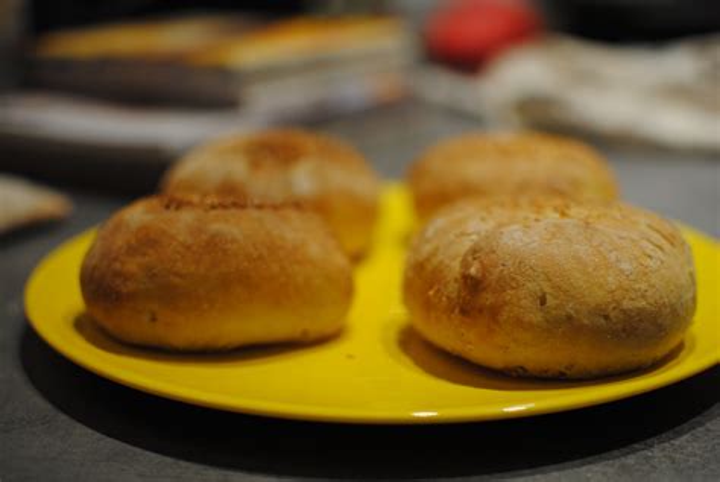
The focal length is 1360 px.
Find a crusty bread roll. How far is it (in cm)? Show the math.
Position in the image: (550, 286)
Edge pixels: (404, 277), (693, 292)
Size in pixels = √((693 - 404)² + (292 - 277)²) = 289 px
Real size ≈ 9.3 cm
Depth = focal length × real size / size in pixels = 1360 × 9.3 / 289 = 43.8 cm
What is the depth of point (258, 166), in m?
0.554
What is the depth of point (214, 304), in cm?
45.3
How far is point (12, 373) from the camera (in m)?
0.473
